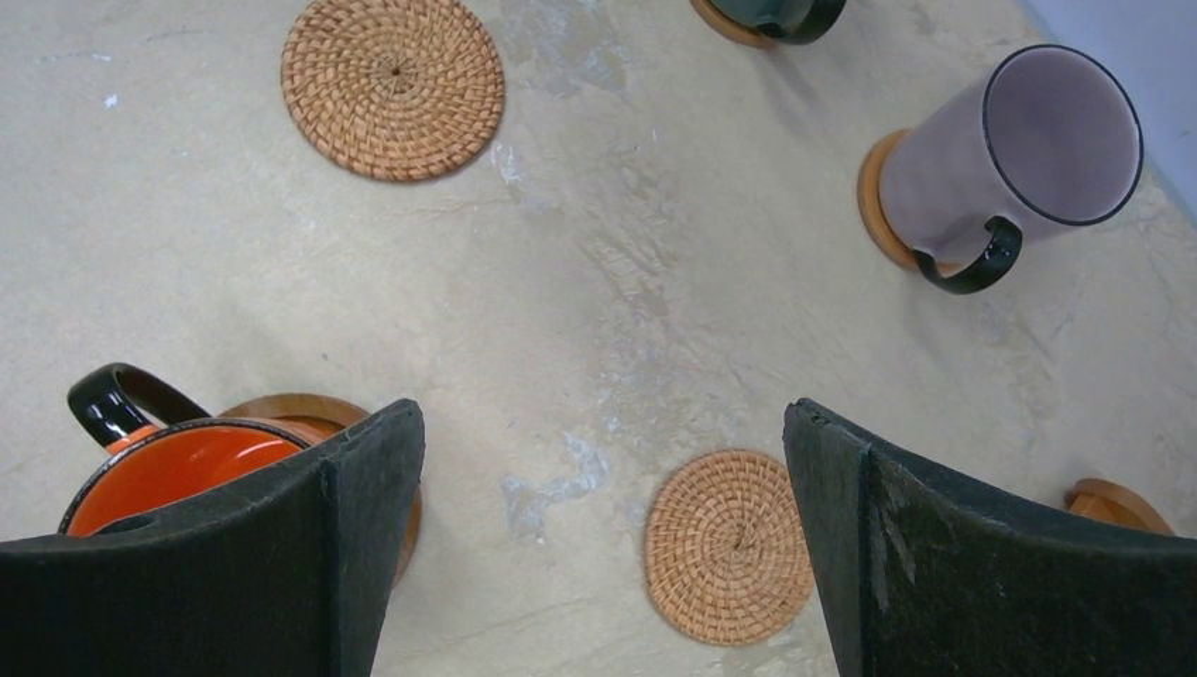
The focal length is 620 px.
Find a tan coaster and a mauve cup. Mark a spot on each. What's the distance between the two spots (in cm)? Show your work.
Tan coaster: pixel (393, 69), depth ~ 30.7 cm
Mauve cup: pixel (1036, 182), depth ~ 33.6 cm
Difference across the image ~ 34.9 cm
Depth difference = 33.6 - 30.7 = 2.9 cm
Distance = sqrt(difference across the image**2 + depth difference**2) = sqrt(34.9**2 + 2.9**2) = 35.0 cm
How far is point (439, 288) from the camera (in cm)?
30.4
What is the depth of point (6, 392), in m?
0.26
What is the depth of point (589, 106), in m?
0.33
